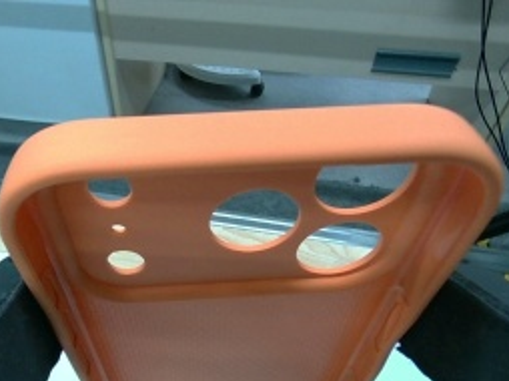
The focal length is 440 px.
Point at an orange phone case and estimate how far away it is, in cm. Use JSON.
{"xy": [239, 301], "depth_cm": 8.6}
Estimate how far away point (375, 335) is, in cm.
9.3
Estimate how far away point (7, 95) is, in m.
1.52
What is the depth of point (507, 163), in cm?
133.4
